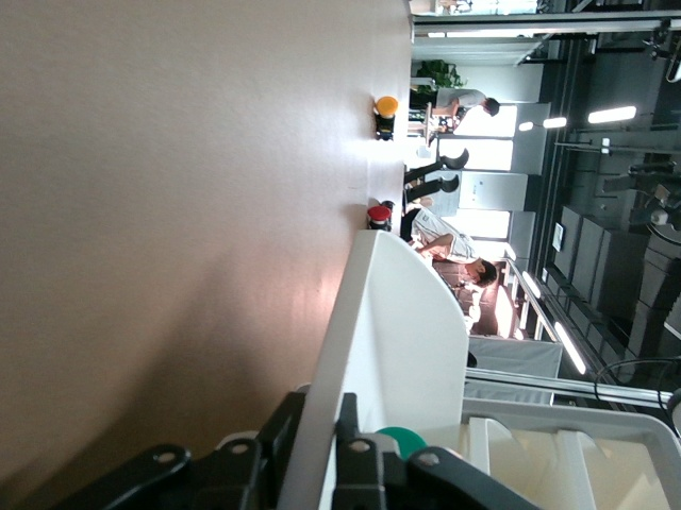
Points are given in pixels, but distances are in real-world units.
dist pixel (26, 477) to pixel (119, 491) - 1.5 inches.
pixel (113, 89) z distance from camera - 5.2 inches.
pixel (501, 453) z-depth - 13.2 inches.
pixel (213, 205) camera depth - 7.9 inches.
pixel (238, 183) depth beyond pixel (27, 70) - 4.8 inches.
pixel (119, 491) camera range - 3.9 inches.
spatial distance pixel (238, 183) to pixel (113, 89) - 3.8 inches.
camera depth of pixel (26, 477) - 4.5 inches.
